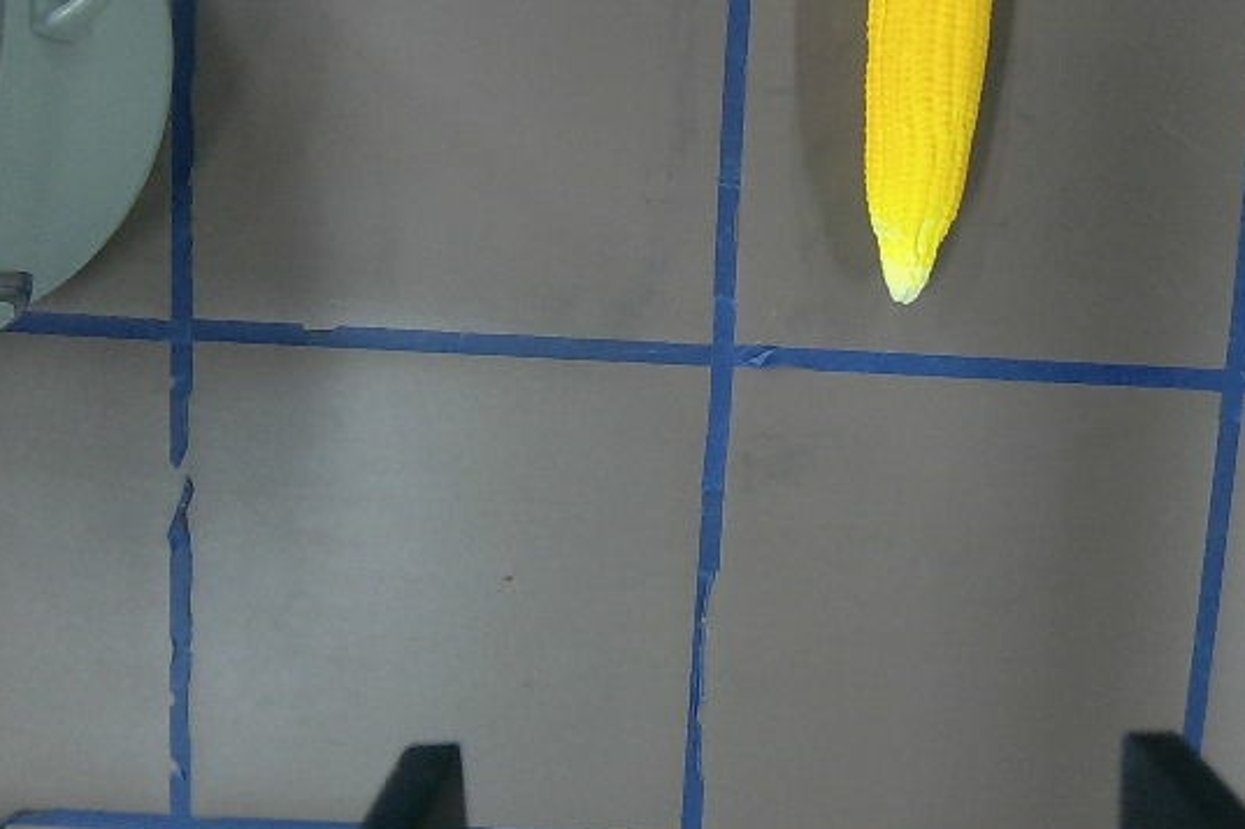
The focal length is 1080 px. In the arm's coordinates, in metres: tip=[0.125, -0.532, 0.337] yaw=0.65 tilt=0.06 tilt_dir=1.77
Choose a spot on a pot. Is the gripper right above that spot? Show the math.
Pot: pixel (63, 12)
Spot straight below the gripper: (721, 462)
Error right in the image: about -0.214 m
Error up in the image: about 0.171 m
Image right, in the arm's axes = (cos(yaw), sin(yaw)) = (cos(0.65), sin(0.65)) = (0.796, 0.605)
Image up, in the arm's axes = (-sin(yaw), cos(yaw)) = (-0.605, 0.796)
Move = error right * image right + error up * image up = -0.214 * (0.796, 0.605) + 0.171 * (-0.605, 0.796) = (-0.274, 0.007) m
New position = tip + move = (0.125, -0.532) + (-0.274, 0.007) = (-0.149, -0.525) m
Distance to move = sqrt((-0.274)^2 + 0.007^2) = 0.274 m
Lined up (within 0.02 m)? 0.274 >= 0.02, so no
